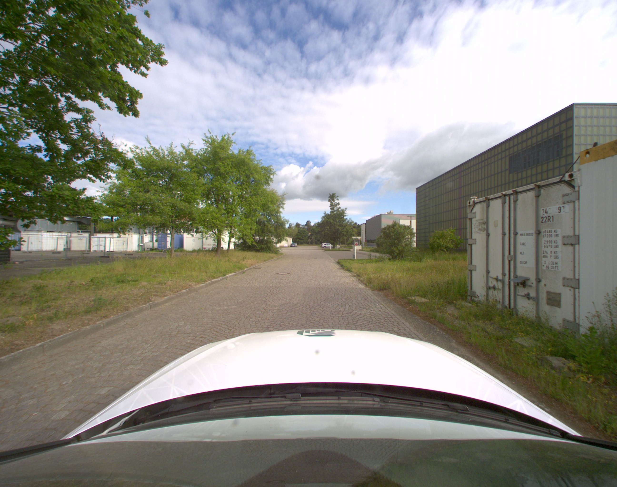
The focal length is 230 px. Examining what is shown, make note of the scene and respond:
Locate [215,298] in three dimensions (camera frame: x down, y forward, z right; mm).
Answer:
(1634, 6814, -2878)

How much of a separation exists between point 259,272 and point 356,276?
5650 millimetres

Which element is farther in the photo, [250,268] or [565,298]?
[250,268]

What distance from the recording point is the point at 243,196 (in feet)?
69.9

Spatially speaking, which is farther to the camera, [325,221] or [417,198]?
[325,221]

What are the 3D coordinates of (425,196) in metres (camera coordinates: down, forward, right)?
(-6.89, 34.92, 16.96)

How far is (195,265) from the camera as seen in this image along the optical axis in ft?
37.3

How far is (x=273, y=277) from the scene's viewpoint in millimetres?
10901

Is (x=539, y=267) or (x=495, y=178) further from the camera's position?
(x=495, y=178)

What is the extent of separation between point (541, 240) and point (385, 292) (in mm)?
3947

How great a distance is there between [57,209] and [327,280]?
8.62m

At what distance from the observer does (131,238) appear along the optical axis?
35.6 metres

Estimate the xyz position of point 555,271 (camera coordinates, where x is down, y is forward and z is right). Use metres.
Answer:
(0.46, 3.70, 3.89)

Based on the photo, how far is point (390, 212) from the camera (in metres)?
67.2

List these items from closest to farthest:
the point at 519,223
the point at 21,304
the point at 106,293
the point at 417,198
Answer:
the point at 519,223
the point at 21,304
the point at 106,293
the point at 417,198

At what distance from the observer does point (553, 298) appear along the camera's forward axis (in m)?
3.72

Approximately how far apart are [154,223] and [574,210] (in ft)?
52.0

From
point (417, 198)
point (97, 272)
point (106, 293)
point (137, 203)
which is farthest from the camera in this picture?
point (417, 198)

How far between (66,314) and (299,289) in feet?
17.8

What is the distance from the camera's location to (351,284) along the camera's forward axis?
850cm

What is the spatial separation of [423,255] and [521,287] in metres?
13.2

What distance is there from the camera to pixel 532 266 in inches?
161

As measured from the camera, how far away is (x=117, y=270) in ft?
31.8
